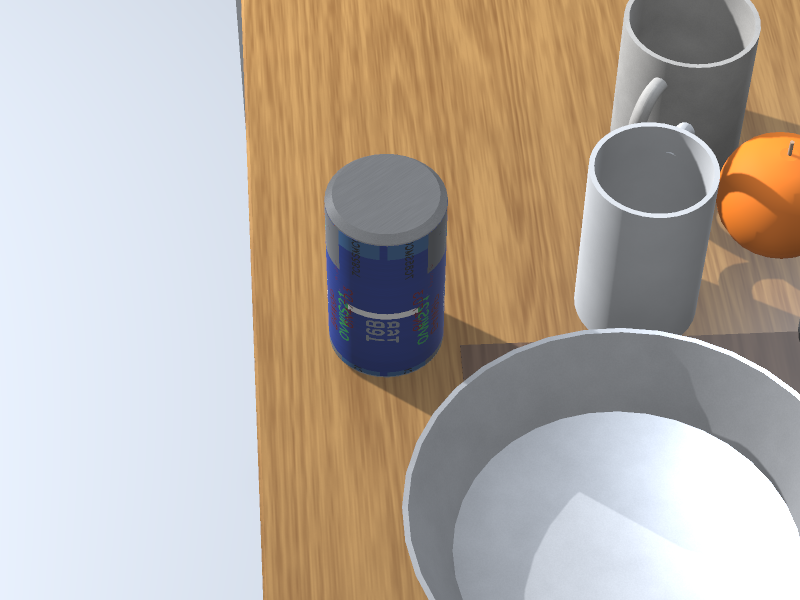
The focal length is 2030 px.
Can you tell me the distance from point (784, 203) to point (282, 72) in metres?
0.345

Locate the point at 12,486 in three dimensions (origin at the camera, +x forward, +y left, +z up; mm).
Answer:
(2193, 419, -202)

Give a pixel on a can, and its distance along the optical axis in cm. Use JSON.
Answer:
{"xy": [386, 263], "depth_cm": 107.4}

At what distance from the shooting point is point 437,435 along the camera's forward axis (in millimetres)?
1080

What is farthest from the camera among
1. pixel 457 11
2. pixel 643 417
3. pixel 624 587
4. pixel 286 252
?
pixel 457 11

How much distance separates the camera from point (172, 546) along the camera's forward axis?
2.145 metres

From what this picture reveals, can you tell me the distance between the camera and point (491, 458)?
1114 millimetres

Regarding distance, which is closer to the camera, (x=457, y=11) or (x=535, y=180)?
(x=535, y=180)

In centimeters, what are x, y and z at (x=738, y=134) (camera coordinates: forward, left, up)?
(125.0, -20.9, 10.2)

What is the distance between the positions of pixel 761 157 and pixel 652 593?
27.3 cm

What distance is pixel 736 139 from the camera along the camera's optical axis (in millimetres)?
1251

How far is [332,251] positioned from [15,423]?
1229 mm

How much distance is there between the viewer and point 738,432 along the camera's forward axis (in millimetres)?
1116

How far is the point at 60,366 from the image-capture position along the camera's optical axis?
2.298 meters

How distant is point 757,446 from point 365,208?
0.827ft

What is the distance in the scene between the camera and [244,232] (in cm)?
242.8

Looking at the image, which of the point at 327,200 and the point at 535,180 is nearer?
the point at 327,200

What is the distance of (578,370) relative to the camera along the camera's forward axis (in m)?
1.124
